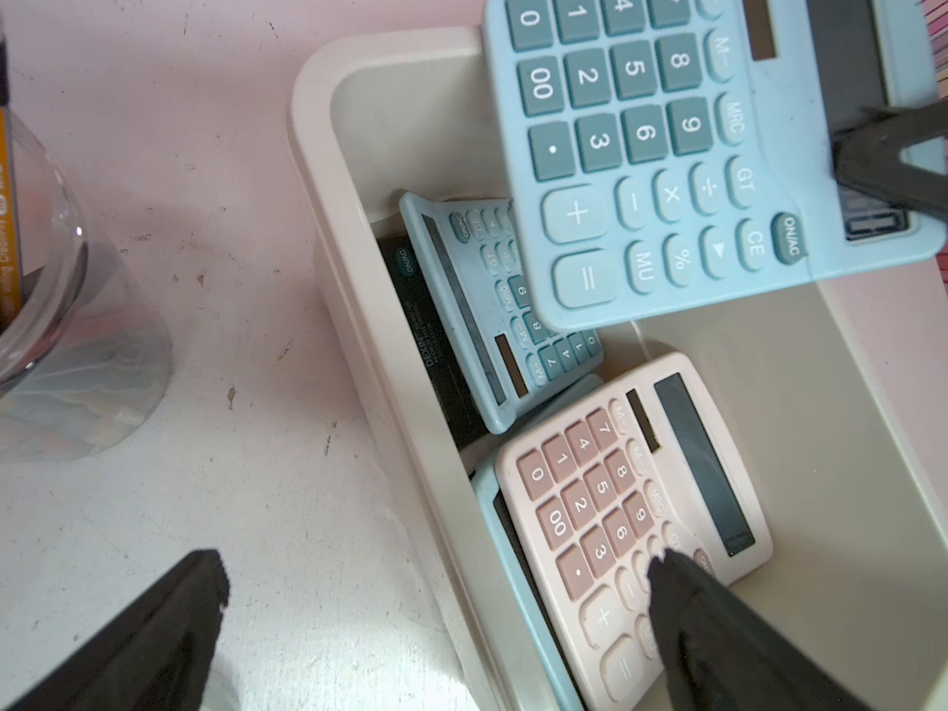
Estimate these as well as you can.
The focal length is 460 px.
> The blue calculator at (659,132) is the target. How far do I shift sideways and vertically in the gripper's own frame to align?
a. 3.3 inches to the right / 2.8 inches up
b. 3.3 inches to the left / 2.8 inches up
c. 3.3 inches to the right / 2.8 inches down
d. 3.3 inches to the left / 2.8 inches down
a. 3.3 inches to the right / 2.8 inches up
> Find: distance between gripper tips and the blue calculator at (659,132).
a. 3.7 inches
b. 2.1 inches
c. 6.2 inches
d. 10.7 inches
c. 6.2 inches
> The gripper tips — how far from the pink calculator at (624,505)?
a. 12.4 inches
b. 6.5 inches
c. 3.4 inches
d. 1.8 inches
b. 6.5 inches
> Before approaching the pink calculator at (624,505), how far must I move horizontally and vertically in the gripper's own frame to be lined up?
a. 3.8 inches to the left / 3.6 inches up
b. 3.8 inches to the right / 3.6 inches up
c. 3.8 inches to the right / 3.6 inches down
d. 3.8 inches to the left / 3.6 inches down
c. 3.8 inches to the right / 3.6 inches down
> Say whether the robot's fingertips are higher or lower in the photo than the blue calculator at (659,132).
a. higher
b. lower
b. lower
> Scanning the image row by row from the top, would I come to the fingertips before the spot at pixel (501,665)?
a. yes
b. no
a. yes
